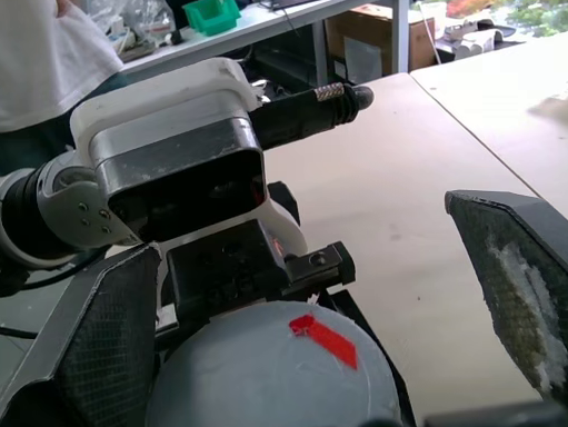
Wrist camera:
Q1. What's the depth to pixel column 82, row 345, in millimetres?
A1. Around 64 millimetres

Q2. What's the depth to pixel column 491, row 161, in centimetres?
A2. Around 42.2 centimetres

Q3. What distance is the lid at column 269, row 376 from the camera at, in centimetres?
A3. Around 9.2 centimetres

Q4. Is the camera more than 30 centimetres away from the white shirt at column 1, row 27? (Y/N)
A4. Y

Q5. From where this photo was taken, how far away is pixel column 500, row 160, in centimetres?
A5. Around 42.4 centimetres

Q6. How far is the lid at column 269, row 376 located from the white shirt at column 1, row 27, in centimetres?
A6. Around 98.7 centimetres

